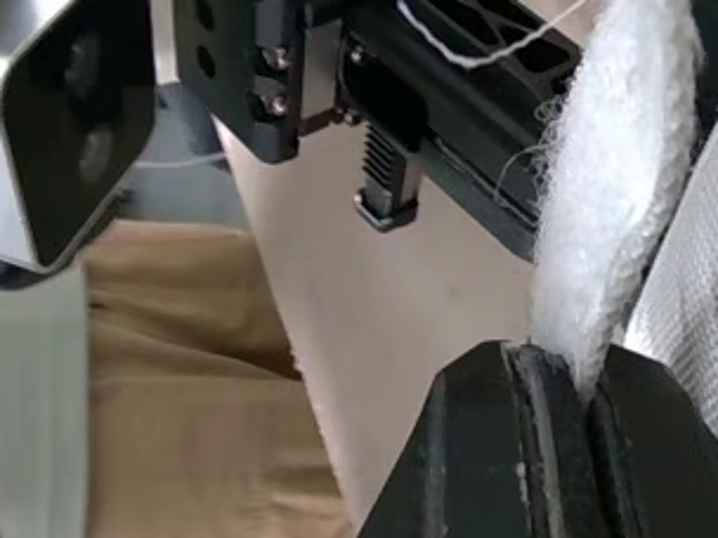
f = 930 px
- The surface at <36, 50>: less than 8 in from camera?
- yes
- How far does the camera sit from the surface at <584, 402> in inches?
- roughly 3.0 in
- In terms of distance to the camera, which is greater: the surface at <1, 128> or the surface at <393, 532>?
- the surface at <1, 128>
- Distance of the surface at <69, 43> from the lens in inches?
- roughly 5.2 in
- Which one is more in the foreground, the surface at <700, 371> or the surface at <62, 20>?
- the surface at <700, 371>
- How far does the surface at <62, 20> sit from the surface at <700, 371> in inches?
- roughly 3.7 in
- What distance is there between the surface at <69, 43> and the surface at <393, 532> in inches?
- roughly 3.7 in
